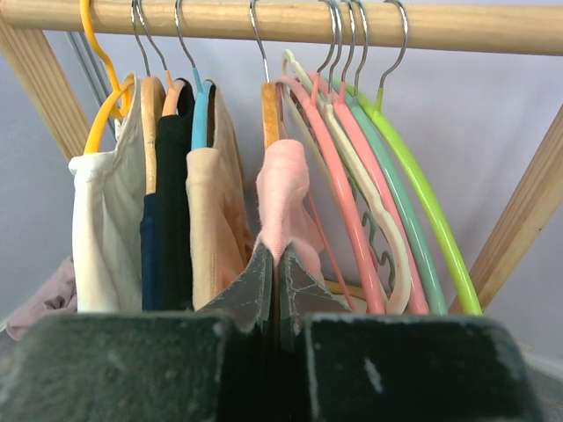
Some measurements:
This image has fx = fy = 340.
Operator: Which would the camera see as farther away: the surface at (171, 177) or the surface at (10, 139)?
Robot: the surface at (10, 139)
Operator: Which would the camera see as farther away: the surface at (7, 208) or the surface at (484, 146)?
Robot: the surface at (7, 208)
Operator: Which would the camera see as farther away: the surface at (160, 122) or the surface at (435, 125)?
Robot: the surface at (435, 125)
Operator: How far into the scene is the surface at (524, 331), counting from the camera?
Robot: roughly 0.591 meters
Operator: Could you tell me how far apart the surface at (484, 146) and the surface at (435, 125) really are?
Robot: roughly 0.064 meters
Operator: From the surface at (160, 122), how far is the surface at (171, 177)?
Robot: roughly 0.057 meters
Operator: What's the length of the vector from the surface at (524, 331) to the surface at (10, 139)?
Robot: roughly 1.034 meters
